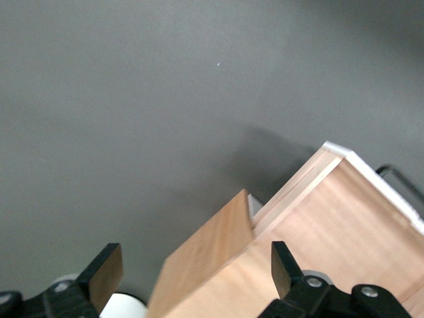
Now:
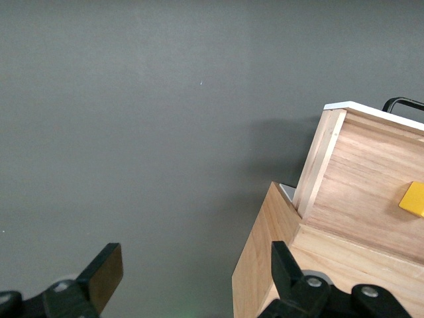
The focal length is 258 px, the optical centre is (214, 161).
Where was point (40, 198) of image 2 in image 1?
[6, 104]
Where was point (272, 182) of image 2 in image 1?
[243, 189]
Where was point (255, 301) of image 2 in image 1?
[176, 295]
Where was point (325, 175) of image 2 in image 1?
[295, 208]
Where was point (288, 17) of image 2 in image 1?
[331, 39]
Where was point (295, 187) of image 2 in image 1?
[263, 204]
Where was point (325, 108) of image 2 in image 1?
[324, 146]
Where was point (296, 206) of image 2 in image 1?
[255, 224]
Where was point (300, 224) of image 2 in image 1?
[250, 245]
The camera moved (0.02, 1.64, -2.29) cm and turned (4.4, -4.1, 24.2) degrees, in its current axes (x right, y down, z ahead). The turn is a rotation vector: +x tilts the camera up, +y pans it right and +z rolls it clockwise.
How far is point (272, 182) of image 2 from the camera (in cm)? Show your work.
In image 1: (243, 189)
Lens distortion: small
Without the rotation = (243, 189) rotated by (-4.4, 4.1, -24.2) degrees = (275, 190)
Disparity in y = 190 - 182 = 8 px, too small to triangulate
Estimated depth: about 55.1 cm
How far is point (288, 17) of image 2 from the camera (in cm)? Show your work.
In image 1: (331, 39)
Lens distortion: small
Without the rotation = (331, 39) rotated by (-4.4, 4.1, -24.2) degrees = (292, 19)
Disparity in x = 292 - 288 = 4 px, too small to triangulate
Estimated depth: about 47.4 cm
